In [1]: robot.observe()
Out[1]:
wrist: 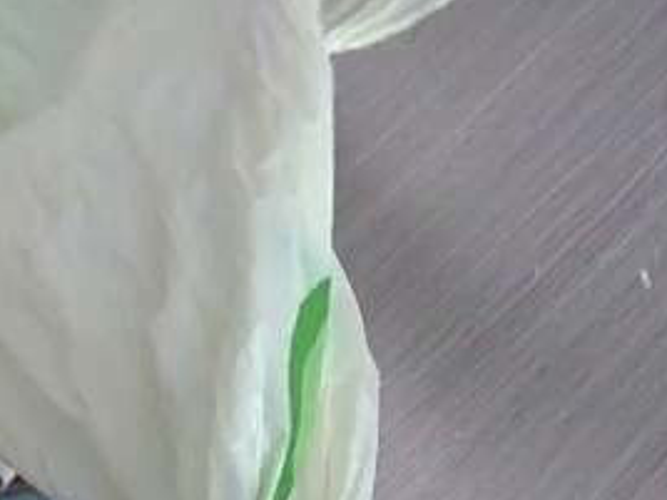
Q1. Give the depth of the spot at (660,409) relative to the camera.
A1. 43.4 centimeters

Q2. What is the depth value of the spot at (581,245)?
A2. 42.5 centimeters

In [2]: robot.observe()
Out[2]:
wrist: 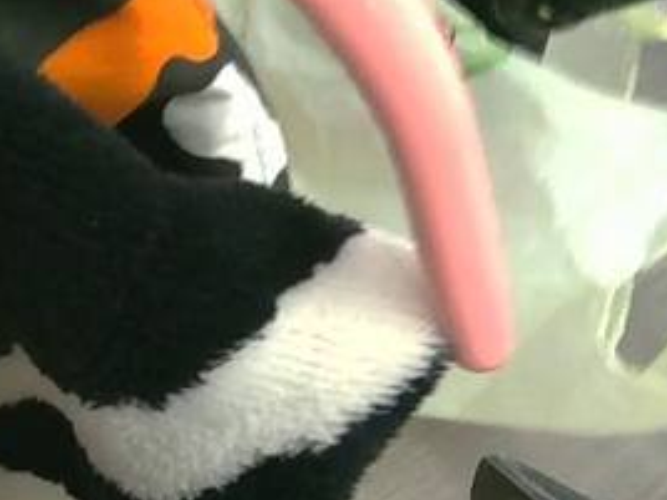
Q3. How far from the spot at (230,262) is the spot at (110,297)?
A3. 1.3 centimeters

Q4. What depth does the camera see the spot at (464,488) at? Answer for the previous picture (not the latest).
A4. 39.4 centimeters

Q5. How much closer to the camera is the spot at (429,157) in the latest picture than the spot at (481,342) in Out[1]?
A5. 30.7 centimeters

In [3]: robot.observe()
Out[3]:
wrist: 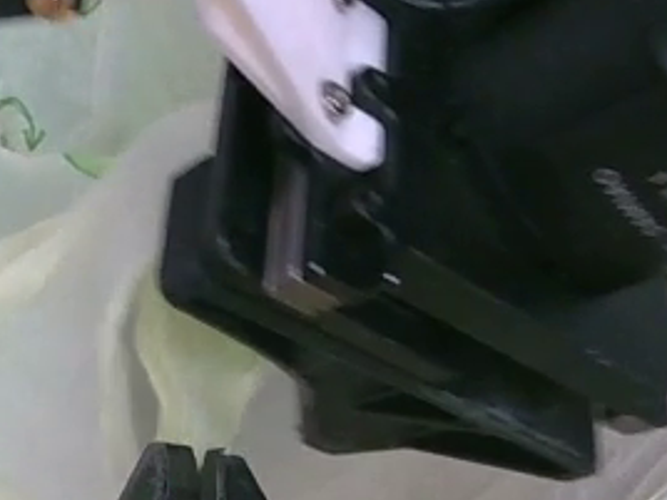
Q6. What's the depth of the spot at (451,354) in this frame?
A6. 16.6 centimeters

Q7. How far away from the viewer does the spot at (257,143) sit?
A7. 14.6 centimeters

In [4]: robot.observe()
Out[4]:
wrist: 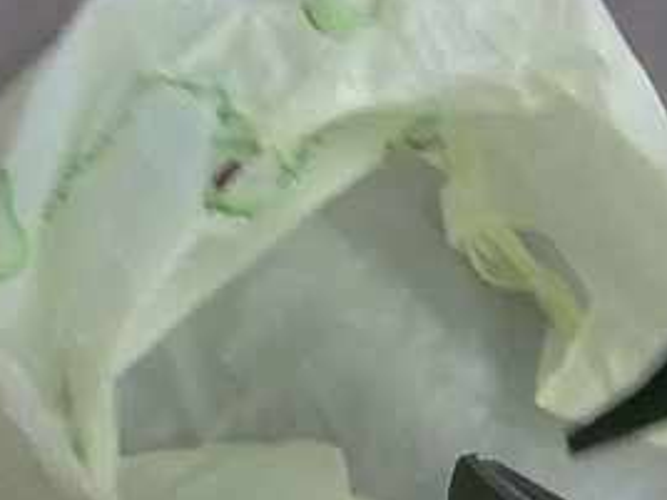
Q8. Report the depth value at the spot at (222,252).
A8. 36.5 centimeters

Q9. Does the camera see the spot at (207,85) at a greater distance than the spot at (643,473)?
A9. No

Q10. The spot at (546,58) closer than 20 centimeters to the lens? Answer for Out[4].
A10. No

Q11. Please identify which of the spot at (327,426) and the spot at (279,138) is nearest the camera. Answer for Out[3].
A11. The spot at (279,138)

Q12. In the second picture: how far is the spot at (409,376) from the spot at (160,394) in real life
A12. 2.9 centimeters

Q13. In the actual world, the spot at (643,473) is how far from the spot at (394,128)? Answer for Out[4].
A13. 21.0 centimeters

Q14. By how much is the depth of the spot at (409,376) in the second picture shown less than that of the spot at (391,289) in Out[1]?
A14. 27.5 centimeters

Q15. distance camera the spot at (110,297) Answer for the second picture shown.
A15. 10.1 centimeters

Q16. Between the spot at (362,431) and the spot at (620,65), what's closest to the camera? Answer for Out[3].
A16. The spot at (620,65)

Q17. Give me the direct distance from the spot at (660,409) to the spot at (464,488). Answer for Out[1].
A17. 10.0 centimeters

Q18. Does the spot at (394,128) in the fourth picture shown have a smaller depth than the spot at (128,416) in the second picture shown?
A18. No

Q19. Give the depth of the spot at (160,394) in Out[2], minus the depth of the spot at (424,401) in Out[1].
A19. -28.3 centimeters

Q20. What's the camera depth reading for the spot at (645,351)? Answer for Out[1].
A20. 43.4 centimeters

